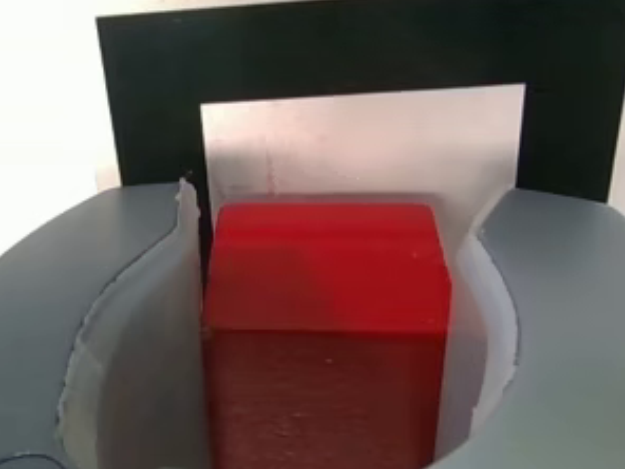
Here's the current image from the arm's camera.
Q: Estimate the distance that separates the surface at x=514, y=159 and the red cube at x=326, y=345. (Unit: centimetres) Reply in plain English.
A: Straight-line distance, the surface at x=514, y=159 to the red cube at x=326, y=345: 6.4 centimetres.
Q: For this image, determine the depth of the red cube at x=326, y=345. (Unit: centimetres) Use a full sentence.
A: Seen from the camera, the red cube at x=326, y=345 lies at a depth of 12.8 centimetres.
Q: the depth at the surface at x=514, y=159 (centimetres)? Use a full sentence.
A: The estimated depth of the surface at x=514, y=159 from the camera is 17.0 centimetres.
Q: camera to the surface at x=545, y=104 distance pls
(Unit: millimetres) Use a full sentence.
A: Measured from the camera, the surface at x=545, y=104 is 165 millimetres away.
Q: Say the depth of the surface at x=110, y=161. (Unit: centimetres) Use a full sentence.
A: The surface at x=110, y=161 has a depth from the camera of 16.7 centimetres.
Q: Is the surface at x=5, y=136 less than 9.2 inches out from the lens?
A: yes
